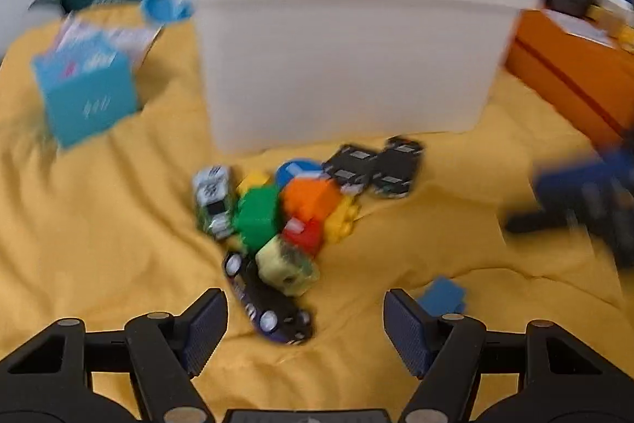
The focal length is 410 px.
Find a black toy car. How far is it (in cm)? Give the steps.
Pixel: (272, 313)
Edge pixels: (223, 264), (303, 342)
Span in the image = √((303 - 223)² + (342 - 264)²) = 112 px
Actual span ≈ 5.8 cm
Depth = focal length · actual span / span in the image = 410 · 5.8 / 112 = 21.2 cm
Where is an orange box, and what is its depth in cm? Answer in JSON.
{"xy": [604, 88], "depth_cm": 31.6}
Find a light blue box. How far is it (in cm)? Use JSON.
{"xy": [84, 81], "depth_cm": 28.7}
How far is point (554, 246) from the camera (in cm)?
24.8
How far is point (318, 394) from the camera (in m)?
0.18
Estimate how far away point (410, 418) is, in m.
0.06
